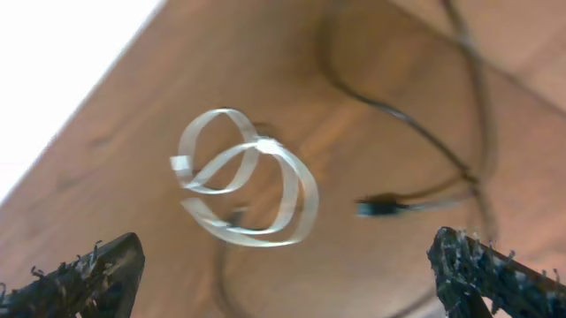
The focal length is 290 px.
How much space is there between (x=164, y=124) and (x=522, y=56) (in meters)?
0.391

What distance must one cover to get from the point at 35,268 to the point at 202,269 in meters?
0.290

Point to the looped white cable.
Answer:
[264, 151]

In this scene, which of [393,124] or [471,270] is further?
[393,124]

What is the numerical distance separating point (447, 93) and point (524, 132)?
70mm

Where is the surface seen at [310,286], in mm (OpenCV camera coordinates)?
(31, 130, 287)

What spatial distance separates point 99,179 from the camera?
1.330 feet

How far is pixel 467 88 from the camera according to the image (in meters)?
0.265

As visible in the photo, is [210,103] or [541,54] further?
[210,103]

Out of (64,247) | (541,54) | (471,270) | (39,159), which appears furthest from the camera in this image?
(39,159)

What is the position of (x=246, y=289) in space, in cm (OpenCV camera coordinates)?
(-3.7, 14.2, 30.9)

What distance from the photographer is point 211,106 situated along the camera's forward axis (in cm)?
35.9

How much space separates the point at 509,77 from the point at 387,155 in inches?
4.94

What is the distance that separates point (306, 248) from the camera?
0.965 feet

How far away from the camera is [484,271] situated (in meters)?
0.073

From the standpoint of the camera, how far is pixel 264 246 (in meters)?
0.309

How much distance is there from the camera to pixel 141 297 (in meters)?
0.353

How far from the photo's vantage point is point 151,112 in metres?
0.391
